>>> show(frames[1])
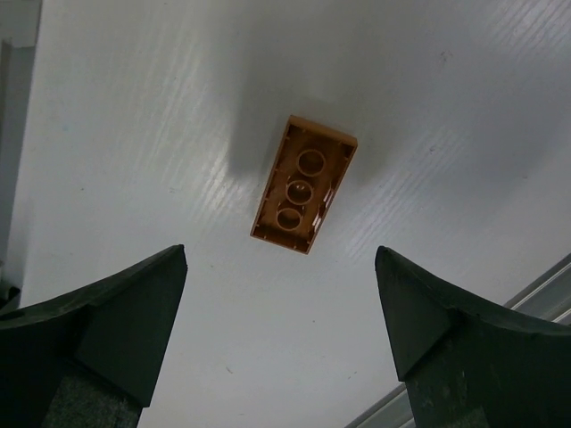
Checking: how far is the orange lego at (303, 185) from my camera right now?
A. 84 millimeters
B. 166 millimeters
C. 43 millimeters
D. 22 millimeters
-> B
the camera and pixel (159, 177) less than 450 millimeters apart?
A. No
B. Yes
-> B
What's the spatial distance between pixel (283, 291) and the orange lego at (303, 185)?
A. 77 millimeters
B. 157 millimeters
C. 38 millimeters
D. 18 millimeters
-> A
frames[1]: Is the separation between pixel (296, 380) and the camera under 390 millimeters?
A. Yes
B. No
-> A
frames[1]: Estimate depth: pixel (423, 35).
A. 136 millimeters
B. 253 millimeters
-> A
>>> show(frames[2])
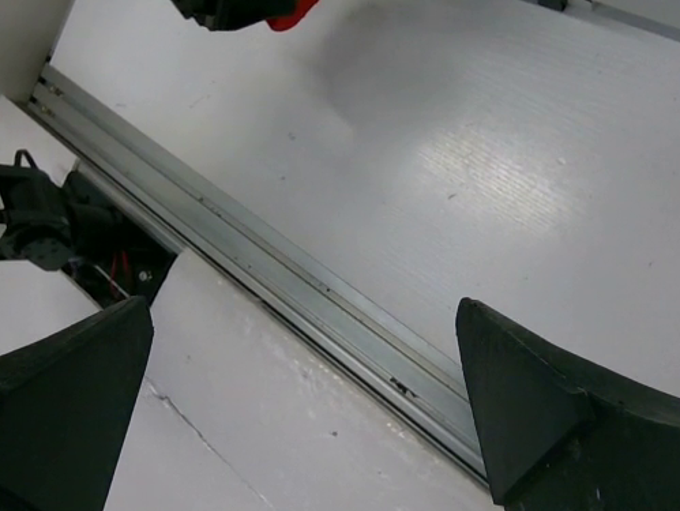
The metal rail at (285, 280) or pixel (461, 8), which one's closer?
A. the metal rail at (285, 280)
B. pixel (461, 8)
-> B
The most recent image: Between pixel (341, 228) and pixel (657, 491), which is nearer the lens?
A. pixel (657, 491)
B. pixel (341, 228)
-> A
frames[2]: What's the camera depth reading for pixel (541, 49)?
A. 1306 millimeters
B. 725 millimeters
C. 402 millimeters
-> C
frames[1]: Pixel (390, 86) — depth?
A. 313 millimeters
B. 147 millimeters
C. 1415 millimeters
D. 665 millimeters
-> B
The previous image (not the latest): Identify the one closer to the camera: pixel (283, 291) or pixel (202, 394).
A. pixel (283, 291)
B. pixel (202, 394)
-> A
